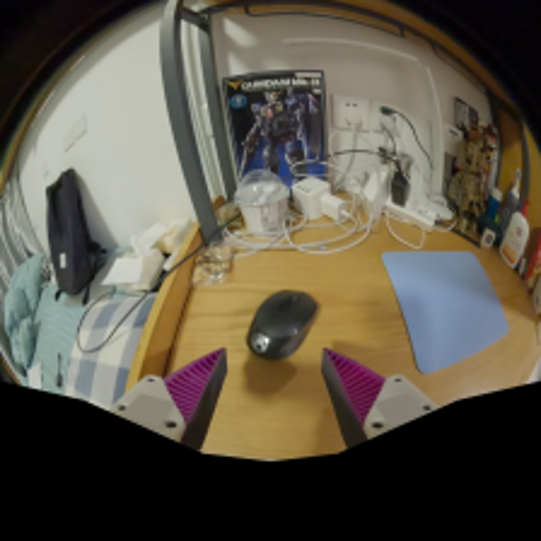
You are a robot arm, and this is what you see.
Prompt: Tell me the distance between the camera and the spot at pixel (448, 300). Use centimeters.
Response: Around 23.7 cm

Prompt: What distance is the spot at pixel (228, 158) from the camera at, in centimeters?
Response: Around 42.6 cm

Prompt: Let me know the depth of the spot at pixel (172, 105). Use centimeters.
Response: Around 19.5 cm

